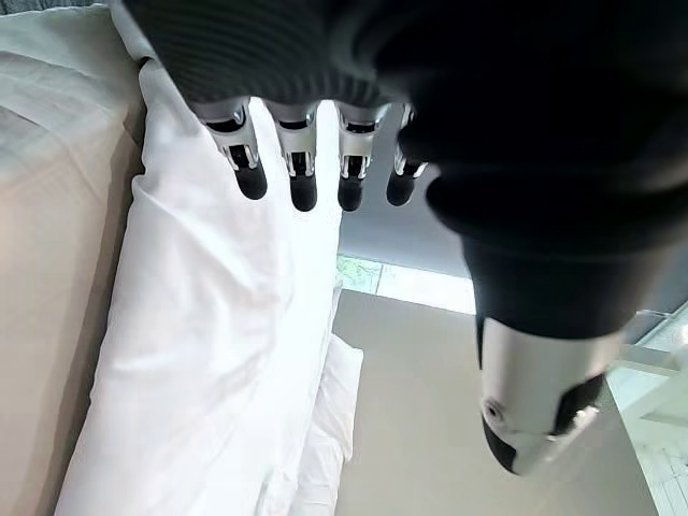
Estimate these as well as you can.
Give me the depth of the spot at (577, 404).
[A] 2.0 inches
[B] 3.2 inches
[B] 3.2 inches

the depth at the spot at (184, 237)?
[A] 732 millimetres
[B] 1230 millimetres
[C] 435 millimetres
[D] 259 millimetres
[D] 259 millimetres

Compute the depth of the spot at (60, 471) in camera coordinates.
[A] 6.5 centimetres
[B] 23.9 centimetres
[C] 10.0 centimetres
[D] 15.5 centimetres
[B] 23.9 centimetres

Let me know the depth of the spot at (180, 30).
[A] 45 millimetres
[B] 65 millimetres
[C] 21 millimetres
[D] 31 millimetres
[B] 65 millimetres

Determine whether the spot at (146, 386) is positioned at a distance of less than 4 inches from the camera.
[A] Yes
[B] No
[B] No

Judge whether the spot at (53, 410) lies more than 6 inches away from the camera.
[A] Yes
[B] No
[A] Yes

